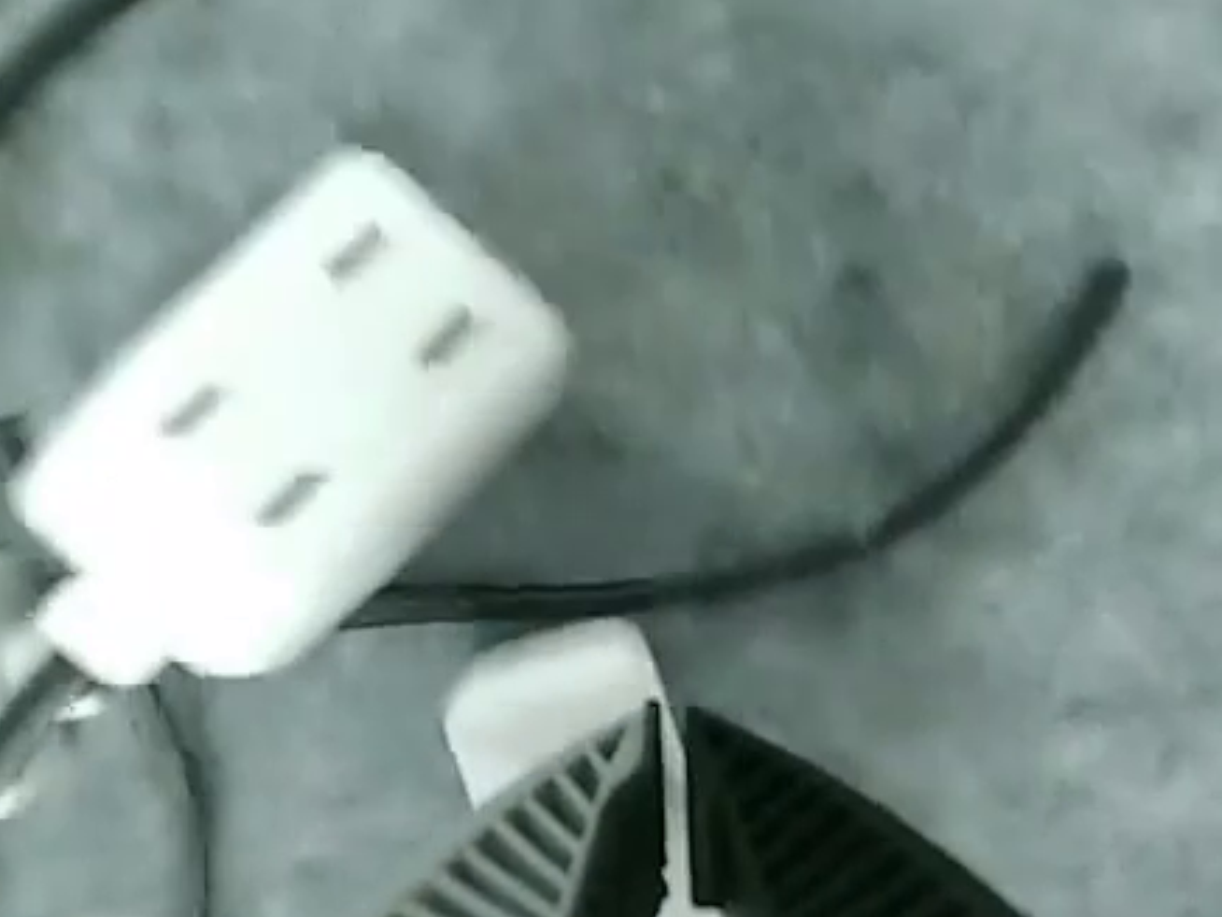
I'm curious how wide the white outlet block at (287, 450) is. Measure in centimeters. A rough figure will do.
3

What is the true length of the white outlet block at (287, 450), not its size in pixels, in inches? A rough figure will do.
2

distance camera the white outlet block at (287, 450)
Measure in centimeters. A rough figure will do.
11

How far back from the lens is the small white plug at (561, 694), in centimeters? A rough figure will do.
13

